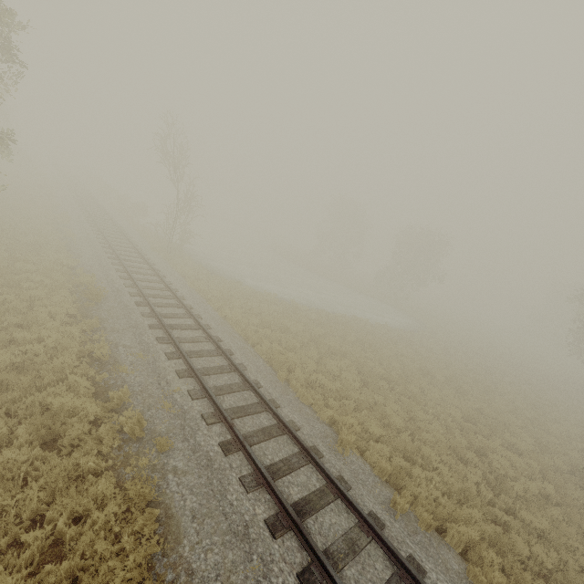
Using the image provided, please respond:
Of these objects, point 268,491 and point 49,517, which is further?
point 268,491

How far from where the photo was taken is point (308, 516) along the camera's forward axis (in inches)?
238

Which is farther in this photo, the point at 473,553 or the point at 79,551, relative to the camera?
the point at 473,553

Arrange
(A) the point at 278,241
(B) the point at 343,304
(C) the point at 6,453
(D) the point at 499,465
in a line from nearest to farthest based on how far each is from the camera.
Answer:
(C) the point at 6,453
(D) the point at 499,465
(B) the point at 343,304
(A) the point at 278,241

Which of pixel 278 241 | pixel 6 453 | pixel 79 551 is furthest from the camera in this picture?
pixel 278 241

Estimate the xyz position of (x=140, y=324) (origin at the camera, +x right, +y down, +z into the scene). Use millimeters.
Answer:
(-5645, 1211, 10914)

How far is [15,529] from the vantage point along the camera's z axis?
15.3 ft

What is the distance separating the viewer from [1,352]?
26.0 ft

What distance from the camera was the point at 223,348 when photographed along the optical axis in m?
10.9

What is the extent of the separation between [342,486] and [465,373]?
17.5m

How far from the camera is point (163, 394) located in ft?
26.6

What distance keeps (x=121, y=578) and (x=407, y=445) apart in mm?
8539

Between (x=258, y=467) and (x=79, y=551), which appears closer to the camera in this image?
(x=79, y=551)

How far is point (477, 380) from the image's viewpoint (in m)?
20.1

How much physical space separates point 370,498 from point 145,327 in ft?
29.6

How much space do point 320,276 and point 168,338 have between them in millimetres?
32609

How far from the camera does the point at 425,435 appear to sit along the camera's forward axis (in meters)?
11.0

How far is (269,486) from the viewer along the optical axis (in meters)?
6.30

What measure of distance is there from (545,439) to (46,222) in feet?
106
